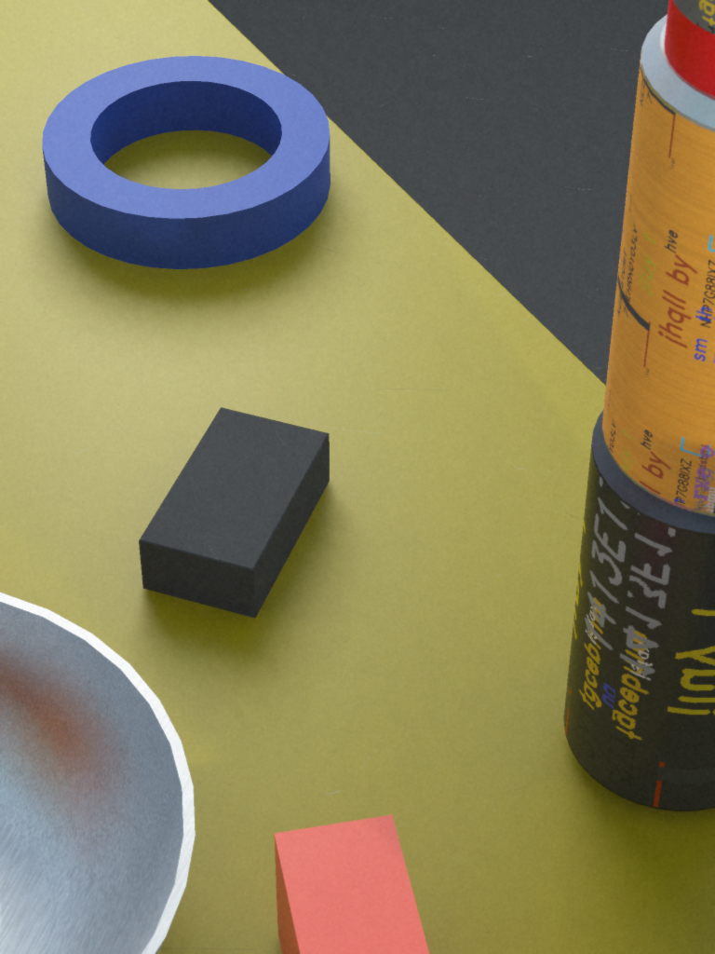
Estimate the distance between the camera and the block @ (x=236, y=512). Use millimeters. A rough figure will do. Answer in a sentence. Along the camera's viewing axis, the block @ (x=236, y=512) is 707 millimetres out.
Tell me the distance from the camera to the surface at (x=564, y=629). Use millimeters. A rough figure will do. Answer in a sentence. The estimated depth of the surface at (x=564, y=629) from the camera is 701 millimetres.
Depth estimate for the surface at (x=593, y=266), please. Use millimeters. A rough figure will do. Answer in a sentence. Measured from the camera, the surface at (x=593, y=266) is 2261 millimetres away.
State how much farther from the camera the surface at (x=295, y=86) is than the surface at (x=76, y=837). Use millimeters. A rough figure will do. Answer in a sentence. The depth gap between the surface at (x=76, y=837) and the farther surface at (x=295, y=86) is 264 millimetres.
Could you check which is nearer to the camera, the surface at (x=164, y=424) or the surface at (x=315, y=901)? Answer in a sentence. Between the surface at (x=164, y=424) and the surface at (x=315, y=901), the one that comes first in depth is the surface at (x=315, y=901).
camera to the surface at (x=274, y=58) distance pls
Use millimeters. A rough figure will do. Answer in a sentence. The range from the camera to the surface at (x=274, y=58) is 2553 millimetres.
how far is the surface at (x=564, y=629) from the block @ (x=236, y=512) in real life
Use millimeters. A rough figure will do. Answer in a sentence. From the block @ (x=236, y=512) to the surface at (x=564, y=629) it is 113 millimetres.
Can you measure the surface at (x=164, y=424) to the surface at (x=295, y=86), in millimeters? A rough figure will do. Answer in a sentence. The straight-line distance between the surface at (x=164, y=424) and the surface at (x=295, y=86) is 188 millimetres.
